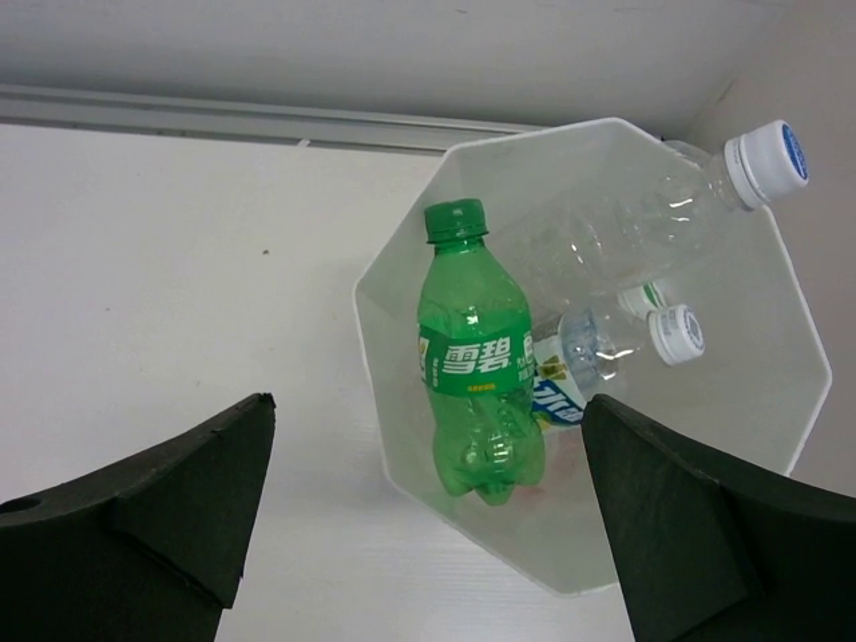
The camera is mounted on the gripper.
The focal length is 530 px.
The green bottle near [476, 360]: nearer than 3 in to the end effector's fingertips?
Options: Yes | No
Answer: No
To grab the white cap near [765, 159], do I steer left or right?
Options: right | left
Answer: right
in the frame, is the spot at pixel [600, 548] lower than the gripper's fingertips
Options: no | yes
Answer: yes
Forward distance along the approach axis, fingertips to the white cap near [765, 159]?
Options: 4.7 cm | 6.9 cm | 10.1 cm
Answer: 10.1 cm
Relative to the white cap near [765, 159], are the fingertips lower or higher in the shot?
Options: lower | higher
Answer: lower
